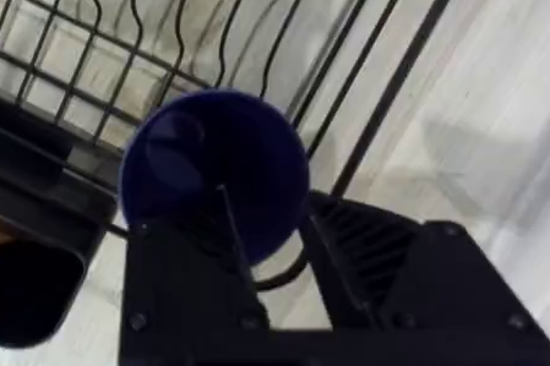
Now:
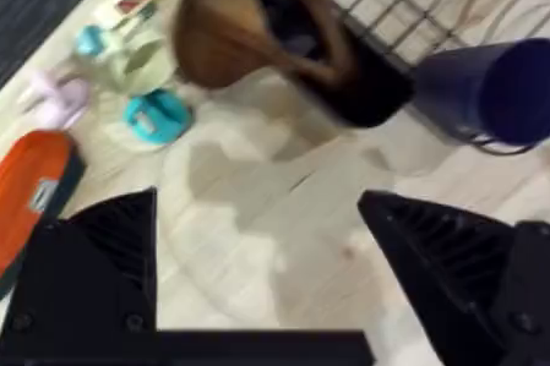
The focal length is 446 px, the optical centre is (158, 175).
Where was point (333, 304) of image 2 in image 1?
out of view
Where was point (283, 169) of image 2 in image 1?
hidden
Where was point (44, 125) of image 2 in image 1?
out of view
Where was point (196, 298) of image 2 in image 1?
out of view
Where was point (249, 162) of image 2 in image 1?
out of view
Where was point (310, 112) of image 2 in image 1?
hidden
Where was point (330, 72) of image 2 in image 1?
out of view
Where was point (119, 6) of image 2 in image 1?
out of view
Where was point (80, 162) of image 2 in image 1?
out of view
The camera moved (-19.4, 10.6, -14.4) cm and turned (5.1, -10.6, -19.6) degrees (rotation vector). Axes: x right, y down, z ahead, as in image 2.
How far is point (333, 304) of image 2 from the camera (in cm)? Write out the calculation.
Match in image 1: out of view, so can't triangulate
Estimated depth ≈ 45.1 cm
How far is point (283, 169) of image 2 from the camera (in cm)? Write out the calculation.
Match in image 1: hidden, so can't triangulate
Estimated depth ≈ 46.5 cm
